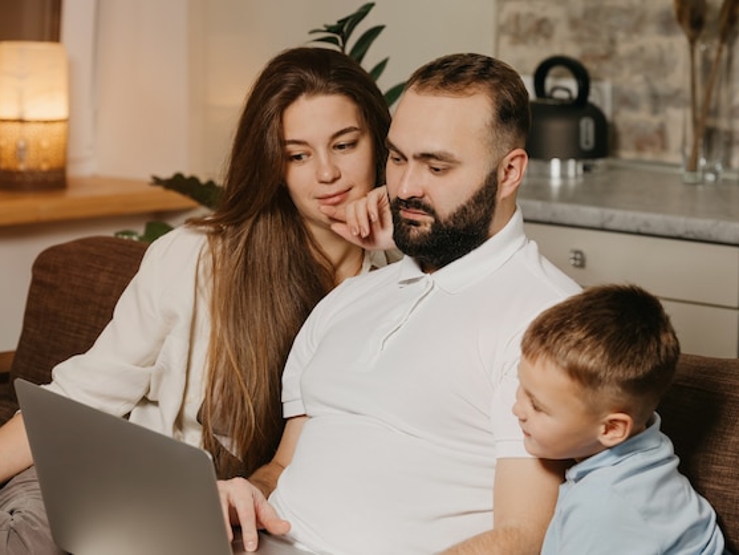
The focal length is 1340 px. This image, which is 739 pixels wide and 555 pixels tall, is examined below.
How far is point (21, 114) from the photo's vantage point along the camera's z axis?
3.82 m

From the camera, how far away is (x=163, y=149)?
4.31m

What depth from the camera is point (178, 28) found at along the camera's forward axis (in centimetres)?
423

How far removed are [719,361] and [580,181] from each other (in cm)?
175

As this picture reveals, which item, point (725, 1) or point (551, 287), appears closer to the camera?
point (551, 287)

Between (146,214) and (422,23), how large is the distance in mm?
1021

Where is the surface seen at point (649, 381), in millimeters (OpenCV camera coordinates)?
(311, 116, 1484)

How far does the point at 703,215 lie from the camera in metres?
2.94

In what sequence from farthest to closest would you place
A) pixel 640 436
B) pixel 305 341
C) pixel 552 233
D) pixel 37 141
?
1. pixel 37 141
2. pixel 552 233
3. pixel 305 341
4. pixel 640 436

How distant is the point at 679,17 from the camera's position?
11.7ft

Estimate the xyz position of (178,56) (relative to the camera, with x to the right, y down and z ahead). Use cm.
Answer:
(-61, -70, 425)

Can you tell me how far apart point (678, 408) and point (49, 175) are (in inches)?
99.0

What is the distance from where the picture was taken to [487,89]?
1736 mm

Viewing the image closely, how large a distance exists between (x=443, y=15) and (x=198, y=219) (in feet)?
6.23

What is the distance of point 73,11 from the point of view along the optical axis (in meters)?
4.04

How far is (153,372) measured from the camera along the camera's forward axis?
86.9 inches

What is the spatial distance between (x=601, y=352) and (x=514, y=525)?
0.24 m

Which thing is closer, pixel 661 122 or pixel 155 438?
pixel 155 438

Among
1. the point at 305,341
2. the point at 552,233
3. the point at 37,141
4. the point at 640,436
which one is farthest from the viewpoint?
the point at 37,141

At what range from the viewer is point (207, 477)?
150cm

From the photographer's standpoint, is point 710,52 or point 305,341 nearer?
point 305,341

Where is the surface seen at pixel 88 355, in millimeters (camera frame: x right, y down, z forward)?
(-470, 130, 2234)

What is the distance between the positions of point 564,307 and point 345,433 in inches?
16.2
